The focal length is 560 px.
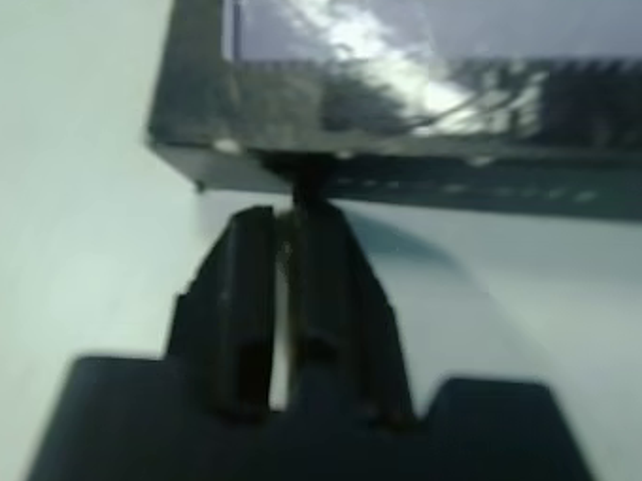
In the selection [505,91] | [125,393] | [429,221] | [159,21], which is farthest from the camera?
[159,21]

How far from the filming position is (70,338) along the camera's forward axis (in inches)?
4.90

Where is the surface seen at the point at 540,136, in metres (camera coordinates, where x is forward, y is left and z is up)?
(0.083, -0.031, 0.015)

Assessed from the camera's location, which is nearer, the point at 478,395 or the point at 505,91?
the point at 478,395

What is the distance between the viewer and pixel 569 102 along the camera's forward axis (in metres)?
0.083

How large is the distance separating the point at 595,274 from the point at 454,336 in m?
0.027

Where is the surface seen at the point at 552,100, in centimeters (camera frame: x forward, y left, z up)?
(8.3, -3.3, 2.0)

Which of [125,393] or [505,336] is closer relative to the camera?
[125,393]

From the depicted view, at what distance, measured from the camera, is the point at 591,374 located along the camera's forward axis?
0.099 meters

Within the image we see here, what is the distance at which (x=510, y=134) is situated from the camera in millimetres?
84

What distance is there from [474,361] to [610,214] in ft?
0.111

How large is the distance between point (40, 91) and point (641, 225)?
139 mm

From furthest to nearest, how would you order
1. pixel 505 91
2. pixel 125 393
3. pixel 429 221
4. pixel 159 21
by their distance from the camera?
1. pixel 159 21
2. pixel 429 221
3. pixel 505 91
4. pixel 125 393

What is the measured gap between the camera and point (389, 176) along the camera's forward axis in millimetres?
96

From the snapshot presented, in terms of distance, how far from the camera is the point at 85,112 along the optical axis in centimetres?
13.7

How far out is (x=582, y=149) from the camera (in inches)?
3.19

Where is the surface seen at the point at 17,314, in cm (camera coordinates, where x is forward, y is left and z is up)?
(12.9, 7.4, -1.8)

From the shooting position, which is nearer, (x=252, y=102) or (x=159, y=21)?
(x=252, y=102)

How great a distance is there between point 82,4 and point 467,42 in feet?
0.349

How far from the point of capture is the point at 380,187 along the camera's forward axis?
0.336 feet

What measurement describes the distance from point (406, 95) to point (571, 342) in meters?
0.052

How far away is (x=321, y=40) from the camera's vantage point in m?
0.094

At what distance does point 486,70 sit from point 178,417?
67 mm
